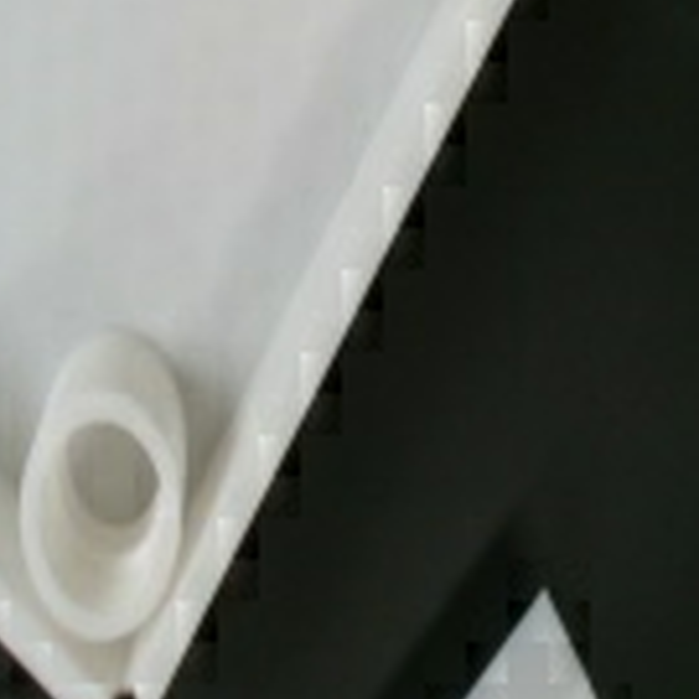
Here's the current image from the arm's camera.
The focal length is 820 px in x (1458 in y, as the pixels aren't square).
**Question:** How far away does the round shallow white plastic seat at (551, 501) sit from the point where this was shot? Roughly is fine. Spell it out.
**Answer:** not in view

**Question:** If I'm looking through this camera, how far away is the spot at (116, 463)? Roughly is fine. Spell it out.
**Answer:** twenty-one centimetres

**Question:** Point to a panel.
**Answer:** (106, 85)

